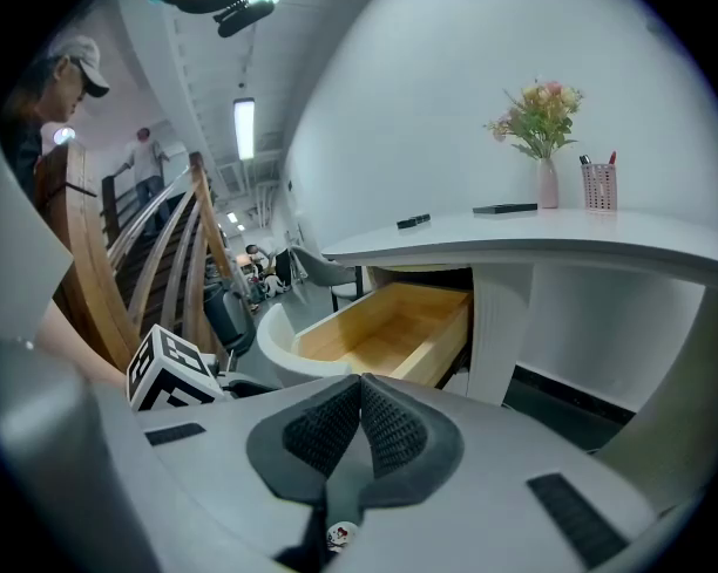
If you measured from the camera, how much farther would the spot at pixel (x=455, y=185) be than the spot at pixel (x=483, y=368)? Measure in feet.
1.1ft.
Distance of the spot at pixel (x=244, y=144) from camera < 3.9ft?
No.
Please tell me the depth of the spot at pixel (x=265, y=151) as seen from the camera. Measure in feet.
7.5ft.
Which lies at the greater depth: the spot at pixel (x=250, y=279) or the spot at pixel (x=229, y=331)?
The spot at pixel (x=250, y=279).
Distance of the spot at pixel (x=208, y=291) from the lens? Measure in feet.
4.5ft.
